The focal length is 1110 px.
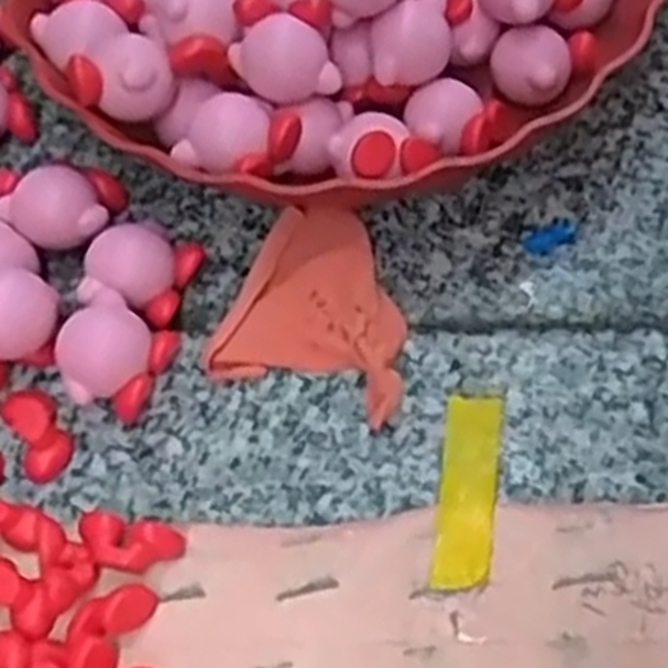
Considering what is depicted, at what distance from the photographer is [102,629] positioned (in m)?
0.327

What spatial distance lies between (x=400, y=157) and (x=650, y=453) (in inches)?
5.04

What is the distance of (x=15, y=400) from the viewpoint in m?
0.369

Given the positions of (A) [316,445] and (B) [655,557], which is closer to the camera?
(B) [655,557]

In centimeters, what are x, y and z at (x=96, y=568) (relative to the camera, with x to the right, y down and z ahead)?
(-6.8, 6.8, 33.7)

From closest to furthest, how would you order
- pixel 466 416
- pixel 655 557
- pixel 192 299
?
1. pixel 655 557
2. pixel 466 416
3. pixel 192 299

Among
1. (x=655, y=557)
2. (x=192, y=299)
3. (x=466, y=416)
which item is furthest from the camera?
(x=192, y=299)

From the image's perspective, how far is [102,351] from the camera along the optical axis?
0.362 m

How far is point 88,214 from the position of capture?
0.396m

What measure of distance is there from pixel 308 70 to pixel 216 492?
0.471ft

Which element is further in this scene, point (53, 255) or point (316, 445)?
point (53, 255)

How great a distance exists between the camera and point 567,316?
373mm

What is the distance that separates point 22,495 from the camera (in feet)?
1.206

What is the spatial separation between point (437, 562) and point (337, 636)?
0.117 ft

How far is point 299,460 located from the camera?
1.173 ft

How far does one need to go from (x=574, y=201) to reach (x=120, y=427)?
0.573ft

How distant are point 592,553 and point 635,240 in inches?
4.59

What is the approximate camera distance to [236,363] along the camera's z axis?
37.1 centimetres

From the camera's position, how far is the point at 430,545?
1.096ft

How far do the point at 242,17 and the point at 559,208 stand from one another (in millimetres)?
129

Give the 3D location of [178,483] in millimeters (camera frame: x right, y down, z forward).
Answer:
(-48, 47, 361)

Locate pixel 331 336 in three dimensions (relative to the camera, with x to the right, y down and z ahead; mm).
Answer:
(0, 1, 369)
